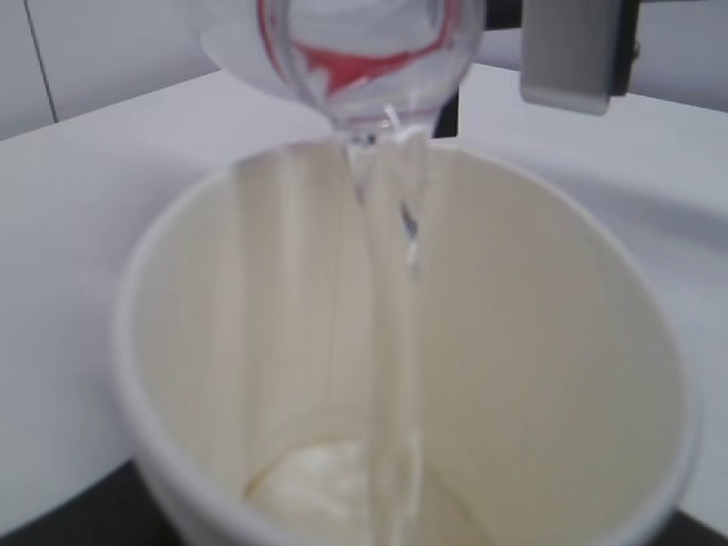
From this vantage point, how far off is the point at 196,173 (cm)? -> 35.9 cm
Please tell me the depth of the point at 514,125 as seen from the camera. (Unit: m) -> 0.473 m
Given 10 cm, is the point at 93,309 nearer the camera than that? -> no
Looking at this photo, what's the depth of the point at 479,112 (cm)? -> 49.9 cm
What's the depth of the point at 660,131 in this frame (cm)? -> 48.2 cm
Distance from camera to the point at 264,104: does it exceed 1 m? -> no
